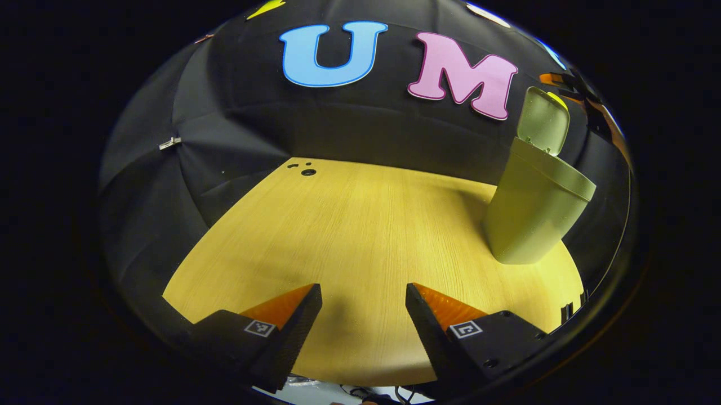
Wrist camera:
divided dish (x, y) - not in frame
the wood-grain tabletop at pixel column 360, row 242 to the spot at column 400, row 106 straight line - 0.47 metres
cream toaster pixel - not in this picture
